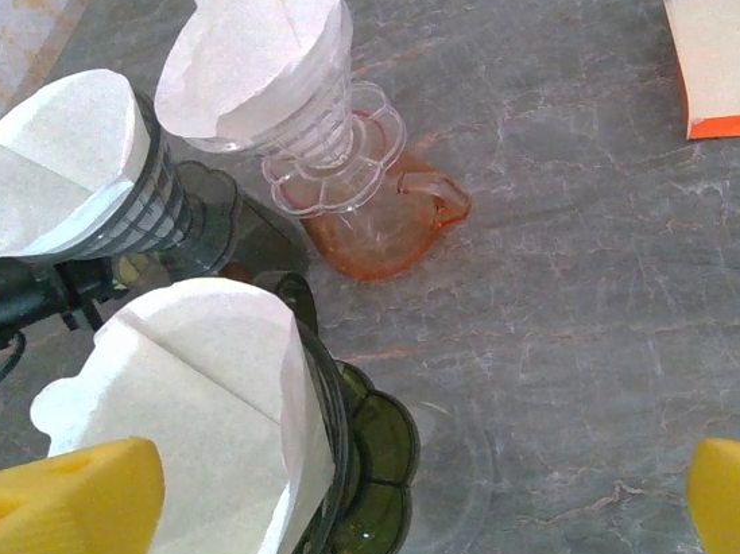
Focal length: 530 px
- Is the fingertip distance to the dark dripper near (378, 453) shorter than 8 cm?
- nope
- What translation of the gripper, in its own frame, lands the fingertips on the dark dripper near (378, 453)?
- 2.0 cm left, 9.7 cm down, 9.8 cm forward
